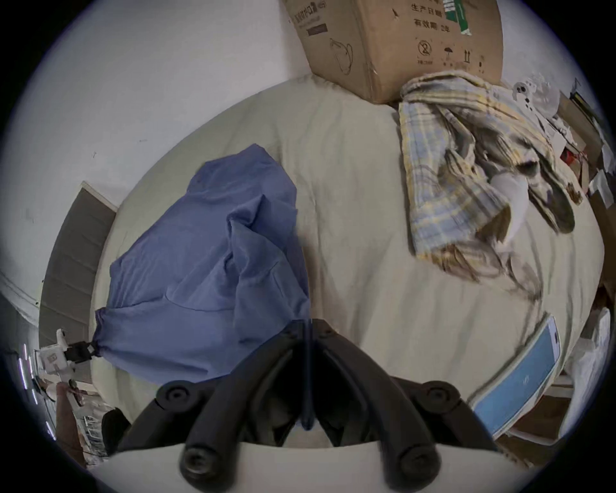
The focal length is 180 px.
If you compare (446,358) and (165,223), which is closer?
(446,358)

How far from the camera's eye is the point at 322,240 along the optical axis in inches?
7.83

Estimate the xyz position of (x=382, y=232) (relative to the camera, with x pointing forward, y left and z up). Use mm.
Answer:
(183, -79, 15)

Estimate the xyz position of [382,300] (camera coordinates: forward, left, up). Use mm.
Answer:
(154, -69, -49)

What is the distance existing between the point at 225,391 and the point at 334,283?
0.463 ft

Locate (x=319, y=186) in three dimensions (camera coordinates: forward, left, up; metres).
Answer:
(0.234, -0.015, 0.081)

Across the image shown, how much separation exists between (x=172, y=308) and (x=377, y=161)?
379mm

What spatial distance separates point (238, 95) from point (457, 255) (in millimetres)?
999

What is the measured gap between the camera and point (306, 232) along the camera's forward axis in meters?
0.209

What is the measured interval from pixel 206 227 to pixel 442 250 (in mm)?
315

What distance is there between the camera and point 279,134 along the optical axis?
33.6 centimetres

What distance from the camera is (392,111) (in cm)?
28.1

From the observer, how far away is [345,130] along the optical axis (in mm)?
280

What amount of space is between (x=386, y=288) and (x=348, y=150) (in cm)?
21.0

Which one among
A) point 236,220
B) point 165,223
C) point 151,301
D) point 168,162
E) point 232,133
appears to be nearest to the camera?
point 236,220

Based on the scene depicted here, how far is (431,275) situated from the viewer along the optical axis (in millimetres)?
148

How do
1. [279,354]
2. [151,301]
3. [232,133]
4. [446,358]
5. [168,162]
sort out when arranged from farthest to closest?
1. [168,162]
2. [232,133]
3. [151,301]
4. [446,358]
5. [279,354]

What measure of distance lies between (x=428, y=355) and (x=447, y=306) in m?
0.048

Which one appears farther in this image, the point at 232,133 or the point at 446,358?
the point at 232,133

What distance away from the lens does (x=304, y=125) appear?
1.072 ft

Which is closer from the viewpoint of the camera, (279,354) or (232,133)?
(279,354)

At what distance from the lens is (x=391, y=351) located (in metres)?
0.131

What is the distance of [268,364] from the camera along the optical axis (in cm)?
6.4
